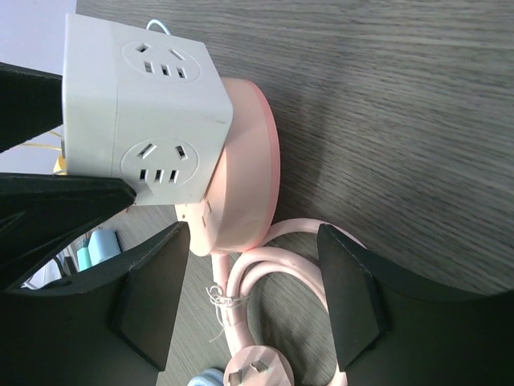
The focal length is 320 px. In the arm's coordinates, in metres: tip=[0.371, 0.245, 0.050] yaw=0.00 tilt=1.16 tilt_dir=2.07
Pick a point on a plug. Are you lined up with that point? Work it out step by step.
Plug: at (258, 365)
Spot straight below the gripper: (252, 230)
Error right in the picture ≈ -0.012 m
Error up in the picture ≈ -0.072 m
Picture right, in the arm's axes = (cos(yaw), sin(yaw)) = (cos(0.00), sin(0.00)) = (1.000, 0.000)
Picture up, in the arm's axes = (-sin(yaw), cos(yaw)) = (0.000, 1.000)
Move = error right × picture right + error up × picture up = -0.012 × (1.000, 0.000) + (-0.072) × (0.000, 1.000) = (-0.012, -0.072) m
New position = tip + move = (0.371, 0.245) + (-0.012, -0.072) = (0.359, 0.173) m
Length of the move = √((-0.012)² + (-0.072)²) = 0.073 m
Lined up (within 0.02 m)? 0.073 ≥ 0.02, so no
